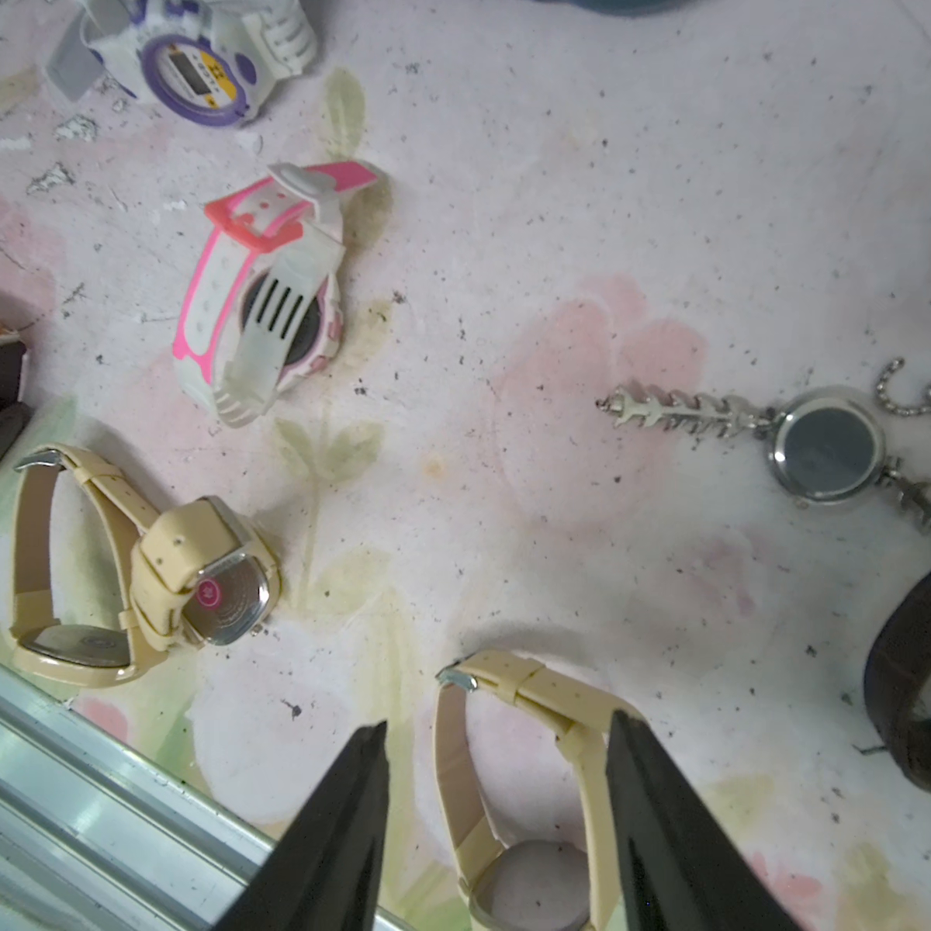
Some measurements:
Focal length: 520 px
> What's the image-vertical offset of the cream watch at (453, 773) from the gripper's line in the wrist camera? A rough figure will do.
Down 60 millimetres
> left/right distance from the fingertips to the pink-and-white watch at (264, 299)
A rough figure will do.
Left 69 millimetres
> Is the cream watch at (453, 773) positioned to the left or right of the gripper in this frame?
Left
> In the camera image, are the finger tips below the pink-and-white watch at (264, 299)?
Yes
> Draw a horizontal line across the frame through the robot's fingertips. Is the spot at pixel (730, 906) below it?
Yes
